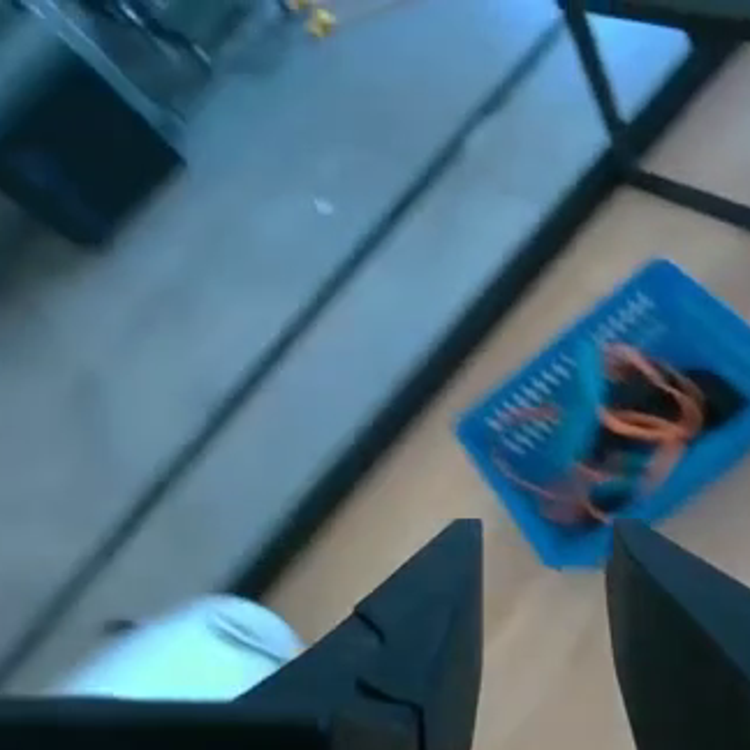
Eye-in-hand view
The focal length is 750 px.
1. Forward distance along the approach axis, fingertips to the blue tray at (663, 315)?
337 millimeters
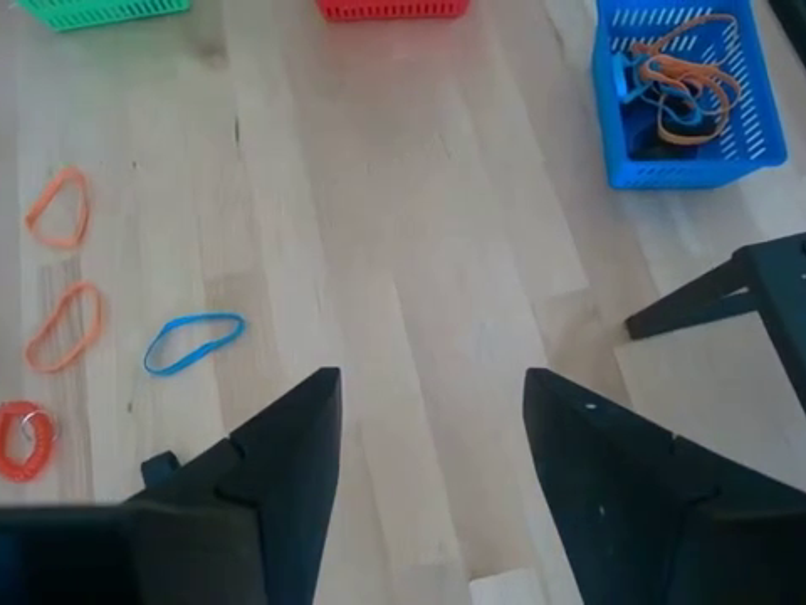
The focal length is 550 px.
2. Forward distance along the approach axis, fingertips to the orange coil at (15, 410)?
234 millimeters
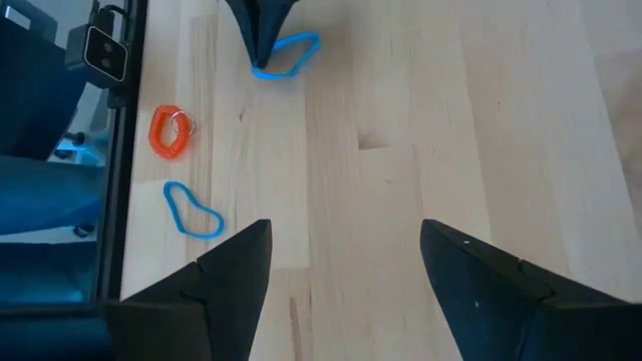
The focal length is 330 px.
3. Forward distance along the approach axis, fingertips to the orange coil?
235 millimeters
